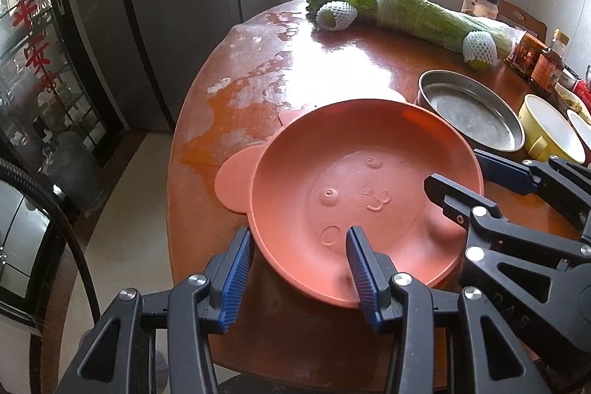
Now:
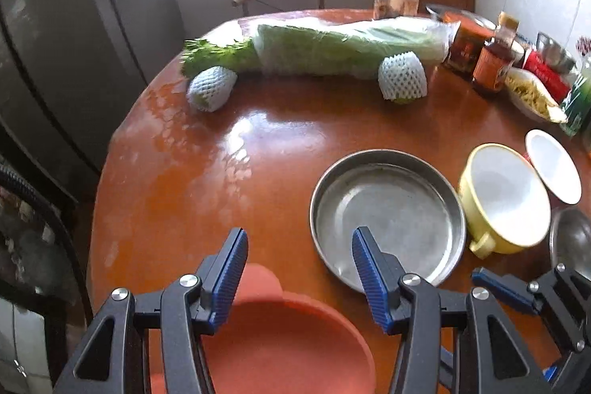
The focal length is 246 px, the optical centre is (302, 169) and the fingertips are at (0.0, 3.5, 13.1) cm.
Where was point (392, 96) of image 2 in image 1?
[472, 57]
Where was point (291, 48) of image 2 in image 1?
[402, 8]
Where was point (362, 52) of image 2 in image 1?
[453, 24]
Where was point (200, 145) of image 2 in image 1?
[320, 46]
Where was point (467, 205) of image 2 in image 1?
[525, 121]
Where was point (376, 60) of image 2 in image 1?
[462, 36]
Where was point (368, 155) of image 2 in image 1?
[456, 78]
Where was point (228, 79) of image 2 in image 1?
[352, 12]
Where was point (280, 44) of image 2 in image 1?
[395, 3]
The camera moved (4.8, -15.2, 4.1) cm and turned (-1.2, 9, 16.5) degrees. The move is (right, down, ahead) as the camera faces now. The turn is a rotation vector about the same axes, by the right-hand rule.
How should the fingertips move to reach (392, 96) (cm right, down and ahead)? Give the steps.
Same point in image 1: (472, 57)
Lens distortion: too large to triangulate
Estimated depth ≈ 27.7 cm
Right of the camera ≈ 11.0 cm
Down from the camera ≈ -8.9 cm
Offset = (right, down, depth) − fingertips = (11.0, -8.9, 27.7) − (0.0, 3.5, 13.1) = (11.0, -12.4, 14.6) cm
Between the fingers? no
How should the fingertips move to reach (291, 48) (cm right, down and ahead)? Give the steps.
Same point in image 1: (402, 8)
Lens distortion: too large to triangulate
Estimated depth ≈ 29.0 cm
Right of the camera ≈ -1.5 cm
Down from the camera ≈ -15.6 cm
Offset = (right, down, depth) − fingertips = (-1.5, -15.6, 29.0) − (0.0, 3.5, 13.1) = (-1.5, -19.1, 15.9) cm
Between the fingers? no
